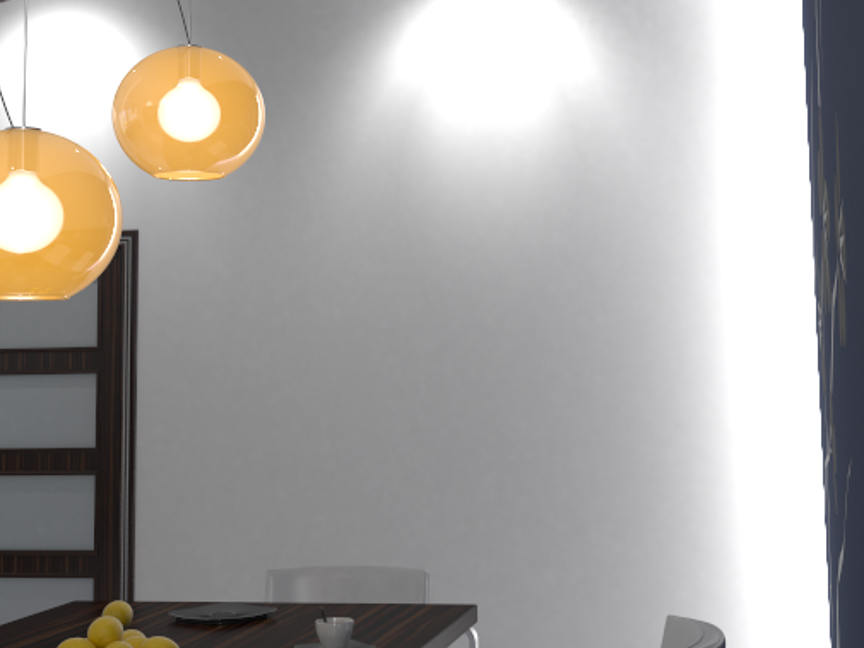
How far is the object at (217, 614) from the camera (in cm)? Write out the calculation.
Edges: (170, 613), (274, 612)
True size: about 26.2 cm
Apparent size = sqrt((274 - 170)^2 + (613 - 612)^2) = 104 px
Focal length: about 1520 px
Depth = focal length * true size / apparent size = 1520 * 26.2 / 104 = 382.9 cm
